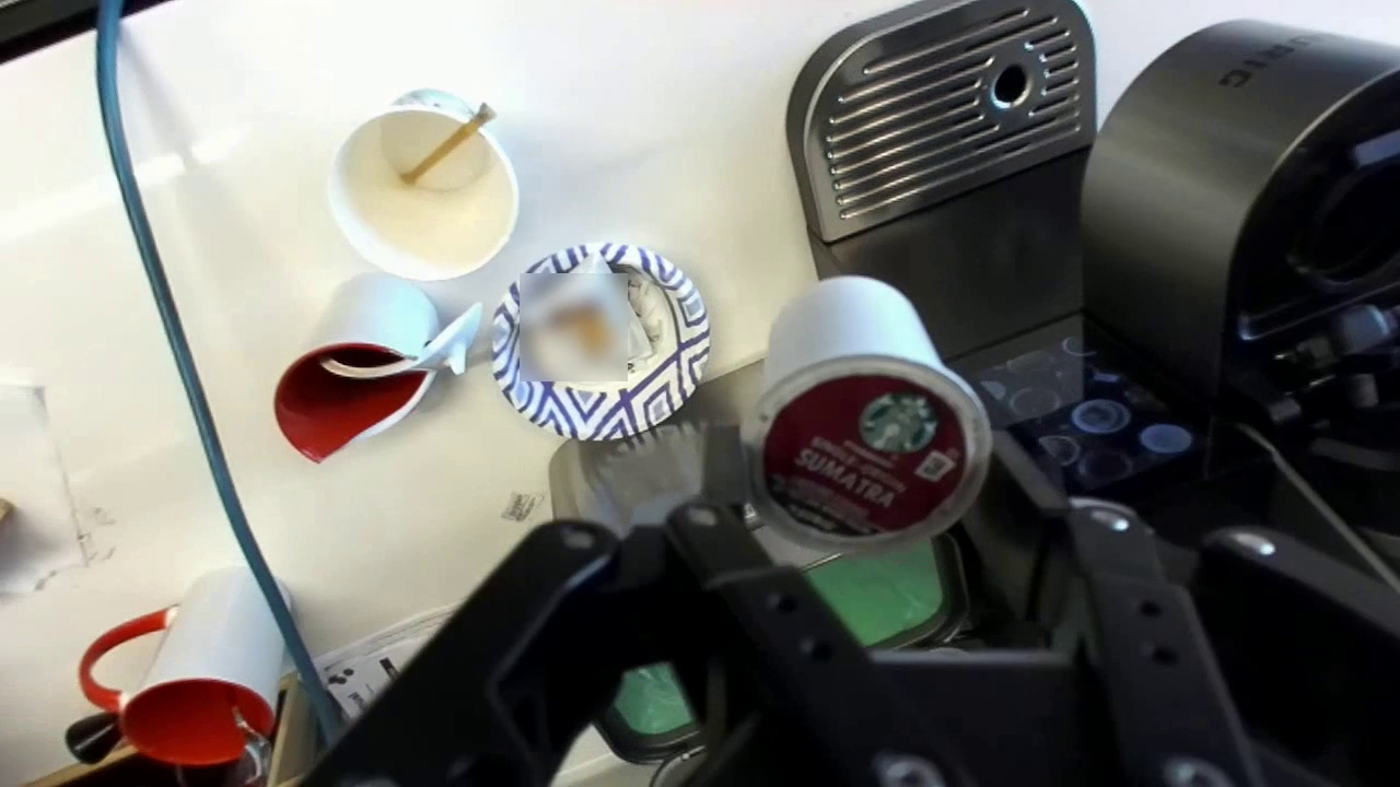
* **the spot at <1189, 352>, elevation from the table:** 0.280 metres
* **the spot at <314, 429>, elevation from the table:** 0.096 metres
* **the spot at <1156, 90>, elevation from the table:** 0.220 metres
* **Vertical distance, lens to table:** 0.518 metres
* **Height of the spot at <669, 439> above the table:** 0.052 metres
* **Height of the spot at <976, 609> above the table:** 0.210 metres
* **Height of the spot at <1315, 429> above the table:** 0.328 metres
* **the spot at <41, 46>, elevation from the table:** 0.000 metres
